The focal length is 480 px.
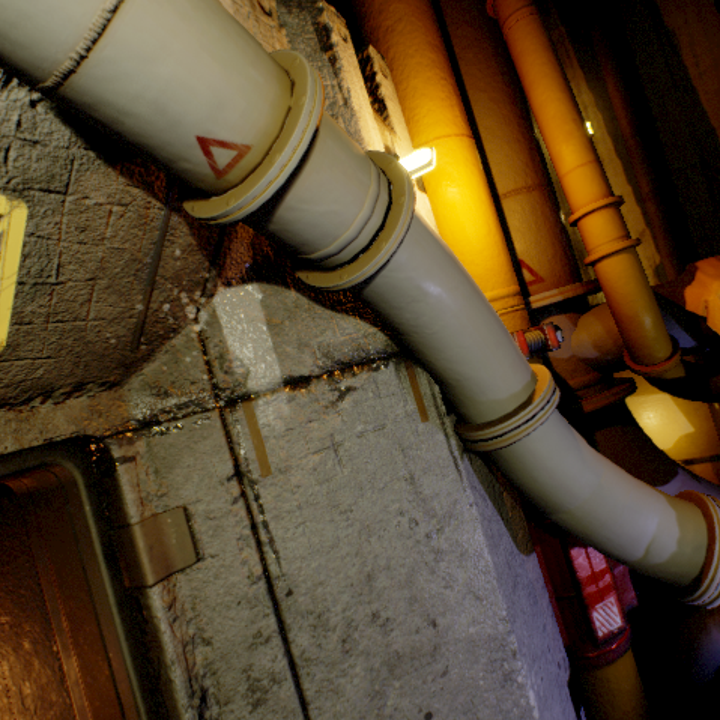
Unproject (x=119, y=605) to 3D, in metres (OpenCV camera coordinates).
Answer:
(-0.72, 0.73, 1.55)

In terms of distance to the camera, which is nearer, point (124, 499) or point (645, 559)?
point (124, 499)

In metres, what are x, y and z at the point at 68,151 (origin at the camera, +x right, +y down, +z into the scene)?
(-0.66, -0.48, 1.15)

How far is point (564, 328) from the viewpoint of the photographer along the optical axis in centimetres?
318

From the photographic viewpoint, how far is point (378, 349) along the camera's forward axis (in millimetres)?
1931

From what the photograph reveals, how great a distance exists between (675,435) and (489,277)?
267 cm

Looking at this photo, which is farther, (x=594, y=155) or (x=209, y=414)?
(x=594, y=155)

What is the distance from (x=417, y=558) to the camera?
1.87 meters

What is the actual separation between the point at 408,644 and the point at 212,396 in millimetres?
1161

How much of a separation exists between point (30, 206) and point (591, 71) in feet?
14.7

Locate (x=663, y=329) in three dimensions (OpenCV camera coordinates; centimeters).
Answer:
(180, -18, 269)

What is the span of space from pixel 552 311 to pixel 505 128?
1.32m

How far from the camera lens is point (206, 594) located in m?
1.62

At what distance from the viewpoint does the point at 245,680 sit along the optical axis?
1623mm

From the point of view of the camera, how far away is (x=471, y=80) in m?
3.25

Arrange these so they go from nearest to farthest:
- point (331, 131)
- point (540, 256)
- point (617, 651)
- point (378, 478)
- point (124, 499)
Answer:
point (331, 131) < point (124, 499) < point (378, 478) < point (617, 651) < point (540, 256)

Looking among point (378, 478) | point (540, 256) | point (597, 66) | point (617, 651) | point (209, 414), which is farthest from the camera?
point (597, 66)

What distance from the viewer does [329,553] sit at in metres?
1.76

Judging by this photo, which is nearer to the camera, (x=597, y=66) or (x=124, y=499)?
(x=124, y=499)

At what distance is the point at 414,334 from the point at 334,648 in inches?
44.5

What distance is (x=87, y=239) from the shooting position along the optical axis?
4.22ft

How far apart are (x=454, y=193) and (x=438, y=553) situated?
72.9 inches

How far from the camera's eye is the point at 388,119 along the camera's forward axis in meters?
2.42
